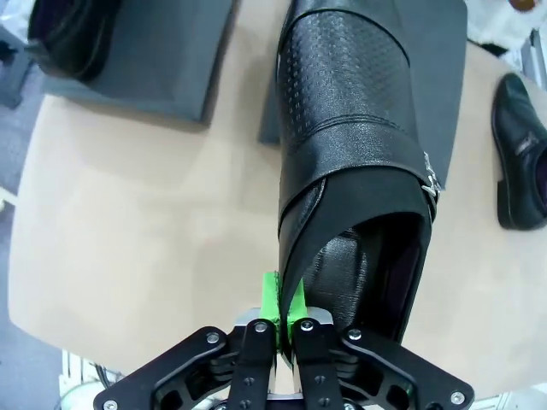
Straight-line distance, the point at (x=523, y=105) to the point at (x=324, y=342) (metres)? Answer in a sentence.
Answer:
The real-world distance between the point at (x=523, y=105) and the point at (x=324, y=342) is approximately 0.515 m.
What's the depth of the point at (x=161, y=218) in this frame (metres)? Answer in a sentence.
Answer:
Relative to the camera, the point at (x=161, y=218) sits at a depth of 0.343 m.
Does the point at (x=354, y=197) appear closer to the camera than the point at (x=523, y=105) in this picture? Write 1 for yes and 0 for no.
Answer:
1
For this photo, is the point at (x=245, y=383) or the point at (x=73, y=159) closer to the camera? Answer in a sentence.
Answer:
In this photo, of the point at (x=245, y=383) and the point at (x=73, y=159), the one closer to the camera is the point at (x=245, y=383).
camera to the point at (x=351, y=41) distance pls
Use metres. Answer in a sentence.
Answer:
The point at (x=351, y=41) is at a depth of 0.130 m.
